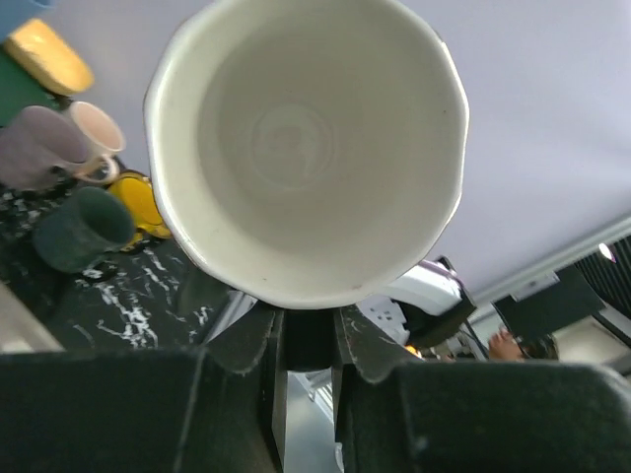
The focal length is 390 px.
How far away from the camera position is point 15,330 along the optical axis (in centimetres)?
39.7

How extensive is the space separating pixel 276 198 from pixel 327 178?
0.02 m

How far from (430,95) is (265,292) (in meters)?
0.07

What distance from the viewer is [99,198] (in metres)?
0.50

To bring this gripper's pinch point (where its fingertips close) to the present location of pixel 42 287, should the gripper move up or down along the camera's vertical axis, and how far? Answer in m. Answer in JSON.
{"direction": "down", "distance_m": 0.037}

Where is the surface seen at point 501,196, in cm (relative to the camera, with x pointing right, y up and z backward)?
(37.7, 8.9, -78.2)

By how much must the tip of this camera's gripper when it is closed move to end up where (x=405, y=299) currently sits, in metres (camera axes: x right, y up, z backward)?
(0.118, -0.058, -0.354)

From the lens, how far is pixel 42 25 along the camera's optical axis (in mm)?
694

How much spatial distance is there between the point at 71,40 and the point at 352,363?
0.93m

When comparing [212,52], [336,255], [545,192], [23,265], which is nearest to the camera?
[212,52]

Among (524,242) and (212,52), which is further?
(524,242)

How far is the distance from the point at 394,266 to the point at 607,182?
873mm

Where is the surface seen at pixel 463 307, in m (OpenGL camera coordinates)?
(0.204, -0.094, -0.532)

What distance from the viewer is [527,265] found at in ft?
2.72

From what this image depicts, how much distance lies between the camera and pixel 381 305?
58.9 cm

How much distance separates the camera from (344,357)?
0.08 metres

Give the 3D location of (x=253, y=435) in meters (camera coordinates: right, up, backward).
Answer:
(-0.010, -0.031, -0.061)

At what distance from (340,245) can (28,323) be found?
0.44 metres

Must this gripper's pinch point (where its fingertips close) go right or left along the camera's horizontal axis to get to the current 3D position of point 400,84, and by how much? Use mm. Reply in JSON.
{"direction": "right", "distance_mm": 25}

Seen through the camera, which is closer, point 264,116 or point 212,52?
point 212,52

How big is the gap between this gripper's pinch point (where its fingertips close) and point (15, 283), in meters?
0.44

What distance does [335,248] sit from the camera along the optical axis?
0.12 m

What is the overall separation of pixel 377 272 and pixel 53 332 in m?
0.47

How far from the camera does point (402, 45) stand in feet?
0.32

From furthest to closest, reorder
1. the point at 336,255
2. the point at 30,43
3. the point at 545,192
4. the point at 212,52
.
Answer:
the point at 545,192, the point at 30,43, the point at 336,255, the point at 212,52

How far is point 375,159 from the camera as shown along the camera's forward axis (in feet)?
0.40

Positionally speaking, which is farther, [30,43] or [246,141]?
[30,43]
